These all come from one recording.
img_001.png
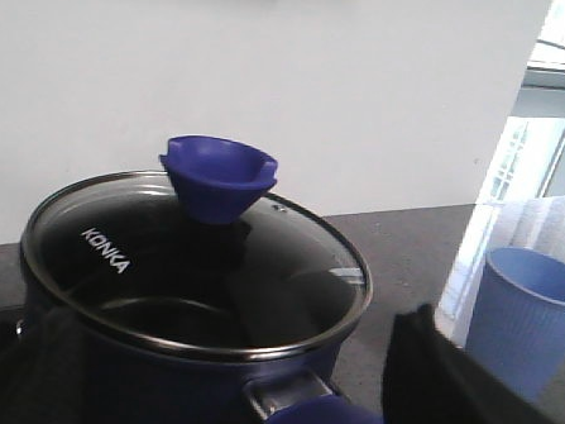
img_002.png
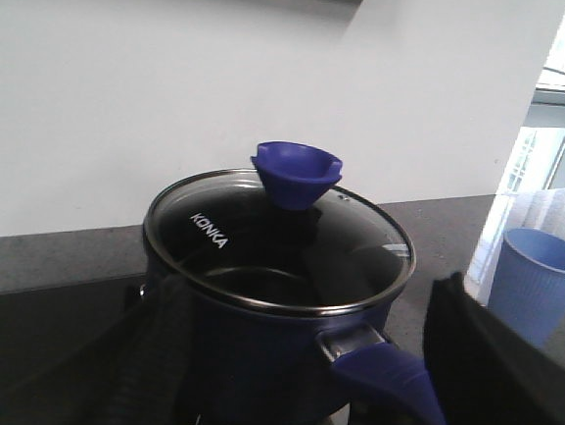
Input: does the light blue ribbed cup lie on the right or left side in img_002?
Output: Right
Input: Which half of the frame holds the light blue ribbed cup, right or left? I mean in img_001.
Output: Right
